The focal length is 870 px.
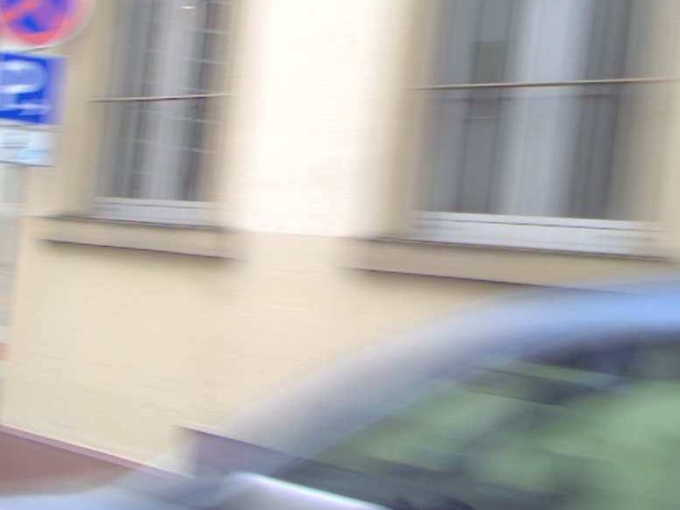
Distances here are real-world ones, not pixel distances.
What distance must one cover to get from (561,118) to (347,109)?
1.08 metres

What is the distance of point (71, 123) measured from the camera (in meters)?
5.42

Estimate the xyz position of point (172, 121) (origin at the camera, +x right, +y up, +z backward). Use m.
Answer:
(-1.00, 0.76, -5.22)

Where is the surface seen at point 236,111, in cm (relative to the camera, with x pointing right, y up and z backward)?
(-55, 73, -470)

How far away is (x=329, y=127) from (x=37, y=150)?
190 centimetres

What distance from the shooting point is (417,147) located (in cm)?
422

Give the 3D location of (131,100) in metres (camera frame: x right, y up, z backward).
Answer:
(-1.26, 0.89, -5.30)

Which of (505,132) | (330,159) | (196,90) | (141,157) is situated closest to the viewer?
(505,132)

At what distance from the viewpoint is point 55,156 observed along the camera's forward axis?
549 centimetres

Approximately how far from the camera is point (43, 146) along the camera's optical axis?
5.22m

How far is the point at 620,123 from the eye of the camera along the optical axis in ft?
12.5

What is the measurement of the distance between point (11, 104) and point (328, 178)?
2149 millimetres

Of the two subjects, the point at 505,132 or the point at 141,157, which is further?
the point at 141,157

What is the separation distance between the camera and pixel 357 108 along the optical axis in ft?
14.3

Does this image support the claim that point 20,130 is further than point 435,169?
Yes

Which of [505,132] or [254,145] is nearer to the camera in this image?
[505,132]

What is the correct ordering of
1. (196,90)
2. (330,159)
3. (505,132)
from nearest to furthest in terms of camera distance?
(505,132) → (330,159) → (196,90)

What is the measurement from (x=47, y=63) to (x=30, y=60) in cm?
11

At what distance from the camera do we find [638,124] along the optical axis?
12.4 ft

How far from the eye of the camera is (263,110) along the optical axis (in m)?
4.67

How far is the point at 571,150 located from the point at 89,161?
301cm

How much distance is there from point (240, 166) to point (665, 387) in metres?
3.53

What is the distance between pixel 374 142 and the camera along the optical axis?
4.25 m
